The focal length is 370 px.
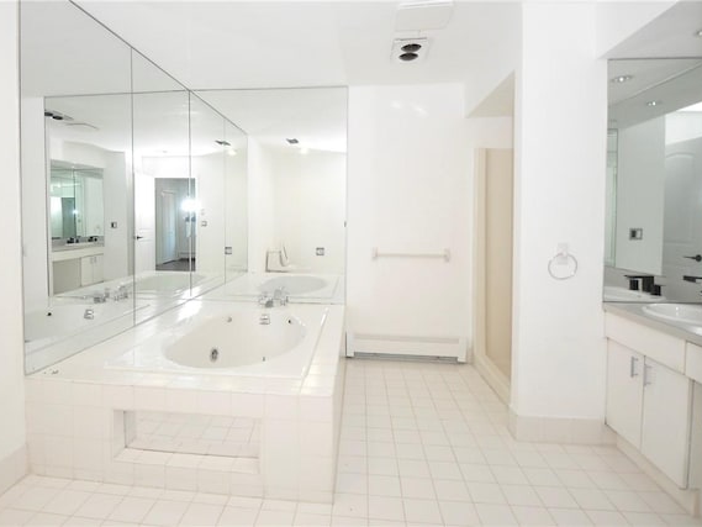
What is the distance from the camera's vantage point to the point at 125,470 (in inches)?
65.1

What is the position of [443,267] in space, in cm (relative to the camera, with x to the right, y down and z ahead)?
(84, 3, 328)

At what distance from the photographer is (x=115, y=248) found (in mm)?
2259

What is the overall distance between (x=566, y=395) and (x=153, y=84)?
3.33 metres

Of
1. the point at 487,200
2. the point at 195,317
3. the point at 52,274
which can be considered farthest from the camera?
the point at 487,200

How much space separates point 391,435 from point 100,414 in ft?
4.75

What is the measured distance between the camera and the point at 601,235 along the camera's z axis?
1980 mm

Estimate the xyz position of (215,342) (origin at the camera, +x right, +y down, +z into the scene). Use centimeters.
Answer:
(-98, 57, 269)

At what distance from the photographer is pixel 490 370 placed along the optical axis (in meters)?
2.83

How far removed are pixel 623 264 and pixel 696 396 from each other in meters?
0.85

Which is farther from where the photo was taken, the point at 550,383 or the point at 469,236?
the point at 469,236

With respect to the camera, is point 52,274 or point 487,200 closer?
point 52,274

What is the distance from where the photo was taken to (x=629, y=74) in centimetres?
197

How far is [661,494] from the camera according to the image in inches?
64.2

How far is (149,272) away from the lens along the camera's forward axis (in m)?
2.64

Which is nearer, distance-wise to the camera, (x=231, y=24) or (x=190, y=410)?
(x=190, y=410)

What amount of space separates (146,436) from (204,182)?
2003 millimetres

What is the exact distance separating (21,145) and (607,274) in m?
2.96

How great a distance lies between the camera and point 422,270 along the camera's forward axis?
10.8 ft

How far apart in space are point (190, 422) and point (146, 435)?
0.64 ft

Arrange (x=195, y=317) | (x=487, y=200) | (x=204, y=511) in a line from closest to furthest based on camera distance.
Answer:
(x=204, y=511) < (x=195, y=317) < (x=487, y=200)

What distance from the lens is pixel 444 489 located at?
1.65 m

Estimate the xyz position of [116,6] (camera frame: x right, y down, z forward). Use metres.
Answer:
(-1.24, -1.36, 1.98)
